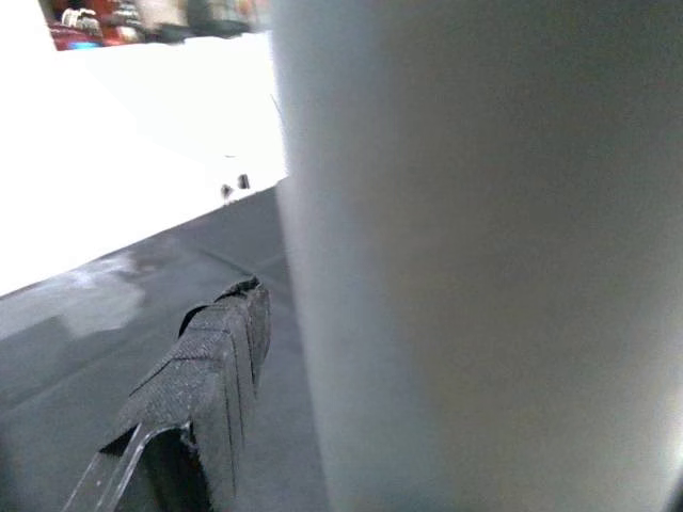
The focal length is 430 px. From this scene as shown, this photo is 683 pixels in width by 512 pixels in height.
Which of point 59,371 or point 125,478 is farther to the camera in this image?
point 59,371

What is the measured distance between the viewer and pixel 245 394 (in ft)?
0.259

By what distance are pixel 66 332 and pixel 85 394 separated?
0.269ft

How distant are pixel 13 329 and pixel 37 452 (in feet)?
0.489

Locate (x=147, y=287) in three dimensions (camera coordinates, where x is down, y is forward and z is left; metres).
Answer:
(0.034, 0.393, 0.178)

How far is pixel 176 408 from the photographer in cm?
6.3

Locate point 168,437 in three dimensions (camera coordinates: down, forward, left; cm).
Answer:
(2.6, 6.0, 2.5)

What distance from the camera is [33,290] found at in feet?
1.299

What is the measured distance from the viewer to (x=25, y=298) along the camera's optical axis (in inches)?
15.18

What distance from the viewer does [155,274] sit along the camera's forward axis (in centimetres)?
41.3

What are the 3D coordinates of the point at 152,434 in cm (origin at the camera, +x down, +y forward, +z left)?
(2.6, 6.0, 2.7)

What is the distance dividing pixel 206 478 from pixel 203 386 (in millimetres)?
13

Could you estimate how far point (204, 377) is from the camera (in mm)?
68

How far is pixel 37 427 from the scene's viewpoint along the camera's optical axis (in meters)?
0.263

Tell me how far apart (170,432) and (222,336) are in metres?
0.019

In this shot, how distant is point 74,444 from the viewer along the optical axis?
0.251m

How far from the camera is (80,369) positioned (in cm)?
30.5

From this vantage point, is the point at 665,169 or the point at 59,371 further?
the point at 59,371

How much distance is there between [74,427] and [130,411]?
252mm
